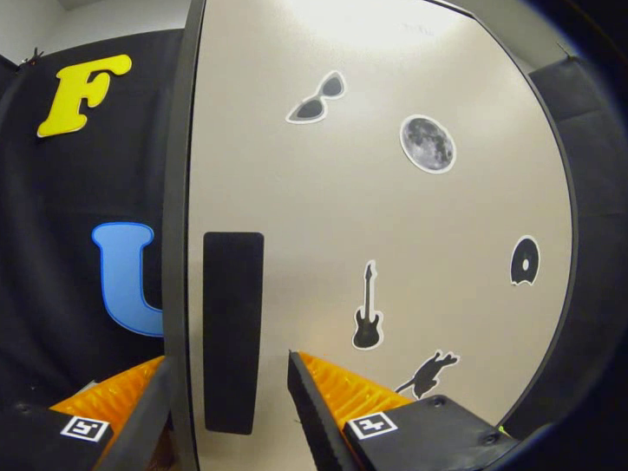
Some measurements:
how far away is the dark vertical handle at (232,332) from the camera in this shot
Use centimetres.
14.6 cm
Locate the cabinet door and estimate the distance from the camera (centimetres).
(382,258), 16.8 cm
